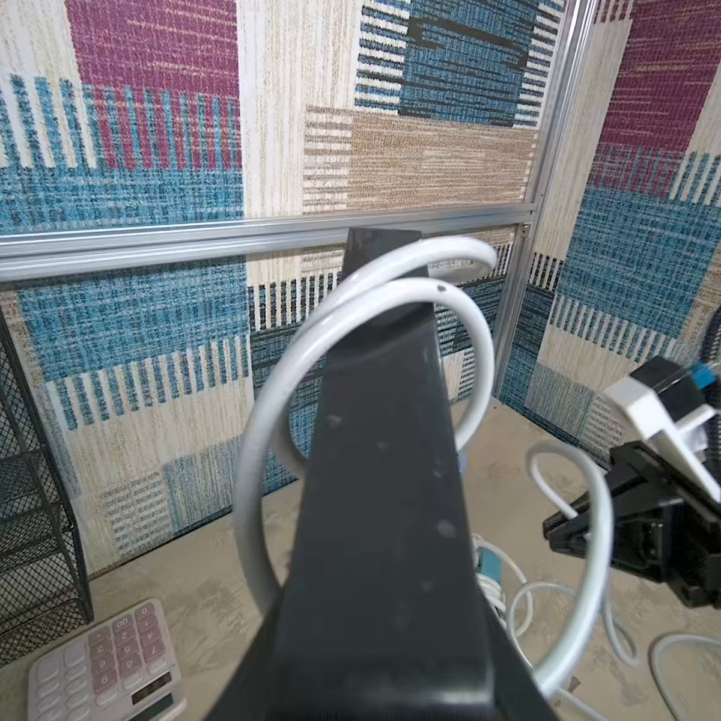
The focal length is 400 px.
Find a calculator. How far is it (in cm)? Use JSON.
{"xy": [106, 677], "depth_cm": 38.9}
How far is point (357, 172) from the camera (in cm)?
52.1
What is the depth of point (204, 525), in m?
0.567
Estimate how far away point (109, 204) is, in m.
0.356
